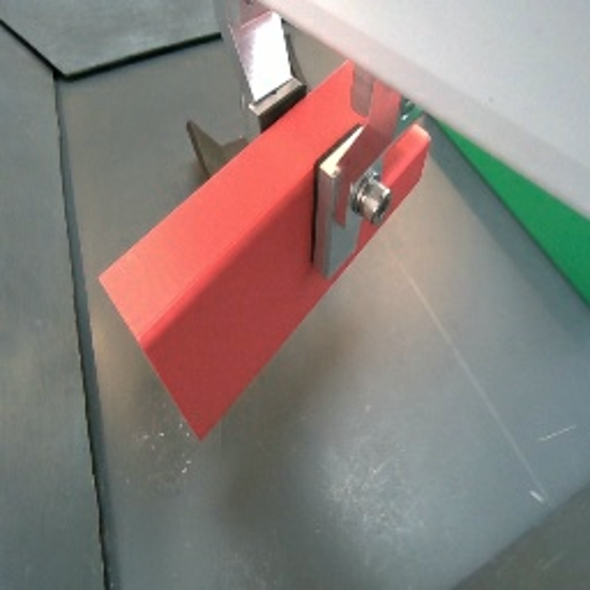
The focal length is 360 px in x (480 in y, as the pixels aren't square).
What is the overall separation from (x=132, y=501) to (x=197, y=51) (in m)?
0.403

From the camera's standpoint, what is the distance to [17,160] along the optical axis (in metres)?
0.309

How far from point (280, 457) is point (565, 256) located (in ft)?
0.847

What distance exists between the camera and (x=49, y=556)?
18.1cm

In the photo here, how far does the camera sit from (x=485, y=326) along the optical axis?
0.895ft

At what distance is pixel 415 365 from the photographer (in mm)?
259

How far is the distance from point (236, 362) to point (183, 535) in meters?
0.115

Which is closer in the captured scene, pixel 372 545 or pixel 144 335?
pixel 144 335

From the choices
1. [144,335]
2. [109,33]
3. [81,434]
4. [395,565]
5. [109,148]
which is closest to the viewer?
[144,335]

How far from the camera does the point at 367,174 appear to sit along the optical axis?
12.9 centimetres

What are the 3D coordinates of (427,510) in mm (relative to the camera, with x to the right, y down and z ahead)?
(84, 98, 215)

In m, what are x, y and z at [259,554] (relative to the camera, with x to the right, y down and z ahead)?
(-0.017, 0.112, 0.206)

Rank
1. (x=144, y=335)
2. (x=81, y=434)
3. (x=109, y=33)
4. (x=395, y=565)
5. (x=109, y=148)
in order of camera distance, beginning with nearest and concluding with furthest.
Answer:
(x=144, y=335)
(x=395, y=565)
(x=81, y=434)
(x=109, y=148)
(x=109, y=33)

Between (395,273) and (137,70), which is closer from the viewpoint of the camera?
(395,273)

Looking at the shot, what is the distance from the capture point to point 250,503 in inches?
8.58

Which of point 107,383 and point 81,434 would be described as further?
point 107,383

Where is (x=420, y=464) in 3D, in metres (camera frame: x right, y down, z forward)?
(0.084, 0.081, 0.227)

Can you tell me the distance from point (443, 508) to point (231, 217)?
189mm

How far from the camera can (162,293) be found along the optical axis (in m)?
0.109

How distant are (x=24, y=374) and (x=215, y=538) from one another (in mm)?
139

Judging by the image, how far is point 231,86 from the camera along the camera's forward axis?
0.419 m

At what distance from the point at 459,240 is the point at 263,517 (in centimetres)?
23.3

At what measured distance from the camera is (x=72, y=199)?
0.337m
